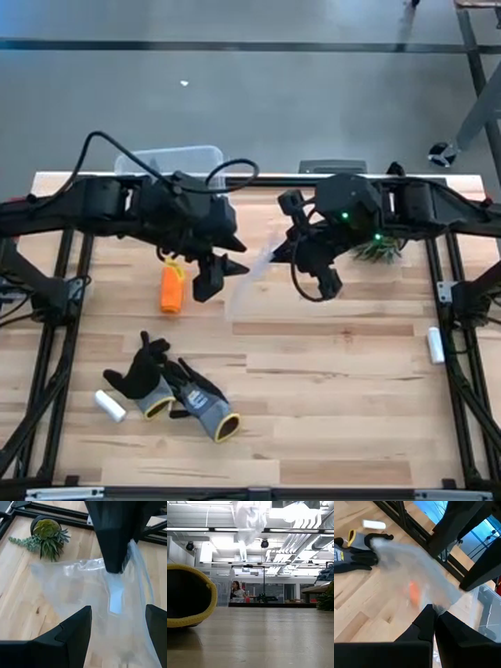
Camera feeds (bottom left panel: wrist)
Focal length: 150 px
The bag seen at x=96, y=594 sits 37.8 cm from the gripper's fingertips.
